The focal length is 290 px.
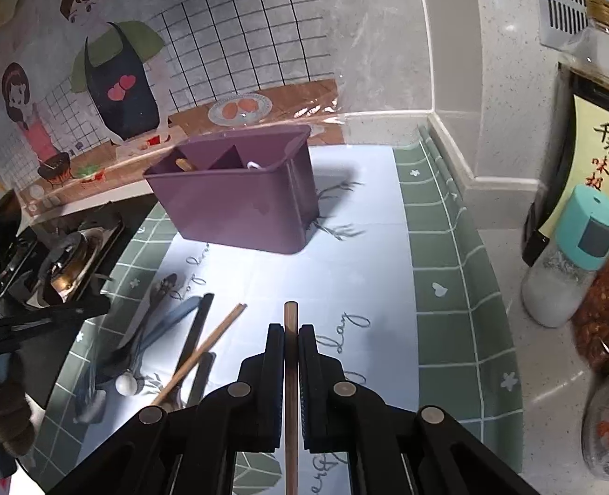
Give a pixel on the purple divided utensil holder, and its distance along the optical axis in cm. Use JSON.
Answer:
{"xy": [241, 204], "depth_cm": 26.9}

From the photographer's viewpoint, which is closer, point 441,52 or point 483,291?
point 483,291

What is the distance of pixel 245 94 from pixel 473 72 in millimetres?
345

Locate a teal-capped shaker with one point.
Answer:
[571,260]

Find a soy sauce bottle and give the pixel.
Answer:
[595,129]

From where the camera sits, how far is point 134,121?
464 millimetres

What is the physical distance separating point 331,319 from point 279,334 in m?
0.14

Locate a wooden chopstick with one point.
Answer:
(290, 362)

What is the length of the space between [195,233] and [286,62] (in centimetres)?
28.6

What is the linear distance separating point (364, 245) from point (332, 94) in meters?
0.26

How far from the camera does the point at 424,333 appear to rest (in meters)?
0.21

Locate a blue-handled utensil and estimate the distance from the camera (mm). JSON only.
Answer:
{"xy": [171, 316], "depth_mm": 274}

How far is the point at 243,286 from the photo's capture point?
0.28 m

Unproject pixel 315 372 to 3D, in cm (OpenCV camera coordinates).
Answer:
(0.4, 3.9, 8.4)

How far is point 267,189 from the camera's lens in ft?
0.80

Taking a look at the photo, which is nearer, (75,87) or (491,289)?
(491,289)

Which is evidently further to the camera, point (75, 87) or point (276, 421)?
point (75, 87)

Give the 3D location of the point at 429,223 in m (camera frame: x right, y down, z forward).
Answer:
(0.137, -0.028, 0.292)

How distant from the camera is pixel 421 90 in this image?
36.4cm

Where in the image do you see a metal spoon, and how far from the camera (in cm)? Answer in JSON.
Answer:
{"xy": [152, 297], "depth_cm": 29.9}

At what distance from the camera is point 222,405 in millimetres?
67

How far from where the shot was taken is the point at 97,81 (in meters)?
0.39

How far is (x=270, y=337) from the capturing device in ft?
0.34
